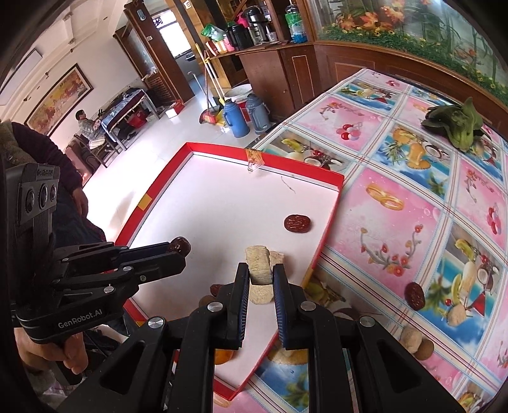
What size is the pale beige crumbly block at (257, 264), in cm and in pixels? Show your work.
Actual size: about 2.6 cm
Endpoints: (256, 245), (260, 285)
Apparent size = sqrt((260 - 256)^2 + (285 - 245)^2) = 40 px
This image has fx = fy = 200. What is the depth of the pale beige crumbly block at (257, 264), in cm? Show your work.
Depth = focal length * actual size / apparent size = 200 * 2.6 / 40 = 13.0 cm
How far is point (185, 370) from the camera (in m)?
0.044
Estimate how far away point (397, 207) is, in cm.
19.2
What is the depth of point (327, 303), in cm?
16.9
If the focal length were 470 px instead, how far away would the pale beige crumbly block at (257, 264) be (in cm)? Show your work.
Depth = focal length * actual size / apparent size = 470 * 2.6 / 40 = 30.6 cm
